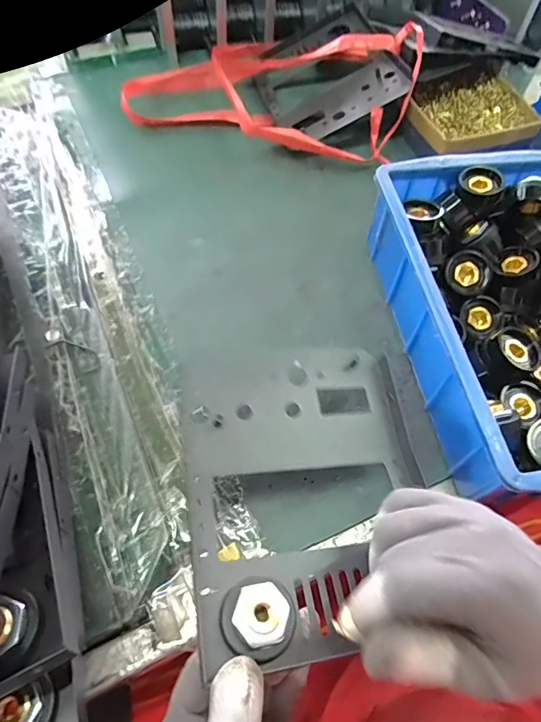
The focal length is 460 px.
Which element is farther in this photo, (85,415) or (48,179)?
(48,179)

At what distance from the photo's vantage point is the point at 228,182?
502 mm

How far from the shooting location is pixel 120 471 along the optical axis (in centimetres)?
34.1

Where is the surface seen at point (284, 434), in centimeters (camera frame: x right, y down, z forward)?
(0.9, 4.9, 30.8)

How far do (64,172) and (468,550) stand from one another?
20.43 inches

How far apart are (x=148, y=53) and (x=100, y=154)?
0.233 metres

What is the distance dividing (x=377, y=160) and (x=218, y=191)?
182 millimetres

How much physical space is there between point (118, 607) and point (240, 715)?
0.430 feet

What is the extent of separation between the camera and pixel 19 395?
0.271 m

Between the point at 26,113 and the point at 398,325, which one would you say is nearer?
the point at 398,325

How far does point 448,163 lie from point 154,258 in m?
0.283

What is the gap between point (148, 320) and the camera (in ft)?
1.348

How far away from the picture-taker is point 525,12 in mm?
581

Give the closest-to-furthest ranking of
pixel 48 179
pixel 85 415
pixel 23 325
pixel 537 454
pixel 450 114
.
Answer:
pixel 537 454
pixel 85 415
pixel 23 325
pixel 48 179
pixel 450 114

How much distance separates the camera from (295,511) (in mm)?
332

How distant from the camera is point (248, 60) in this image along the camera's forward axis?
22.35 inches

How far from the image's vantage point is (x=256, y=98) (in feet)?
1.918

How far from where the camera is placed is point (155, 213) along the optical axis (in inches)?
18.84

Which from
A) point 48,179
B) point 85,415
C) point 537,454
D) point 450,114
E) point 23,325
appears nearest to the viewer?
point 537,454

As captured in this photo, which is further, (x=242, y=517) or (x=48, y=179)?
(x=48, y=179)

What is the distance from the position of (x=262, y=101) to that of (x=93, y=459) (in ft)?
1.591

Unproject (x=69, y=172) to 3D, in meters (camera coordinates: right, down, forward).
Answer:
(-0.218, -0.204, 0.501)

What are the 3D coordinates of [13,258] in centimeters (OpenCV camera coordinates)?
(-24.3, -9.7, 43.6)
